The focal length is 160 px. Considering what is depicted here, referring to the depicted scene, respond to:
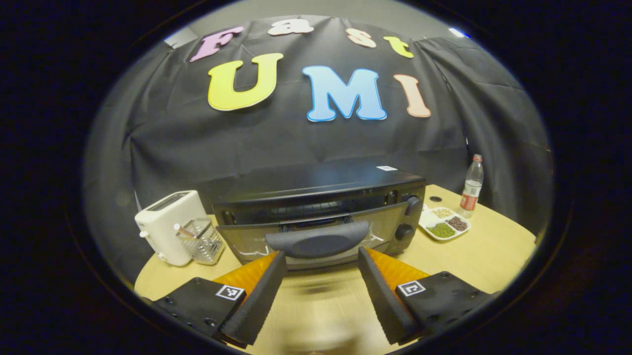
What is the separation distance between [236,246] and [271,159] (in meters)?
0.444

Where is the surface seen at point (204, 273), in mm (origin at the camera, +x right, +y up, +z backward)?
(-278, -267, -250)

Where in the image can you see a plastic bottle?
(472, 187)

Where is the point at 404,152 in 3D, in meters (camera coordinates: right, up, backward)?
(0.408, 0.144, -0.637)

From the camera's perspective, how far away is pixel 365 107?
0.589 meters

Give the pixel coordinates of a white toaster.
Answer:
[170,227]

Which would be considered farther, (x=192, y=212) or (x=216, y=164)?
(x=216, y=164)

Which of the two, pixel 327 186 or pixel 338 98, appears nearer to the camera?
pixel 327 186

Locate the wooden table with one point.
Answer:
(484, 251)

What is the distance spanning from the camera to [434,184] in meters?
0.684

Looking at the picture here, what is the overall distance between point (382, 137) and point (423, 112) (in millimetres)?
352

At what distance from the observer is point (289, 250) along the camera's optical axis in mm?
145

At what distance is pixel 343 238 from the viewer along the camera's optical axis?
0.148 m

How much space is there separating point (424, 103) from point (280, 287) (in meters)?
1.062

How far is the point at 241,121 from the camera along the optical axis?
52.0 cm

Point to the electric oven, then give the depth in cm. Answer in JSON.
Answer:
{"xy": [321, 207], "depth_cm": 22.1}

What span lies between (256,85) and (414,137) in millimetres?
758

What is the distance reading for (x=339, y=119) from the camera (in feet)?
1.915

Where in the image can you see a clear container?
(200, 240)

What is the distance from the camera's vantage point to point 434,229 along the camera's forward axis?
0.328 meters

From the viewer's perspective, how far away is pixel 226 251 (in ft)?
1.155

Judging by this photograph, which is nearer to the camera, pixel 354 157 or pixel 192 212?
pixel 192 212
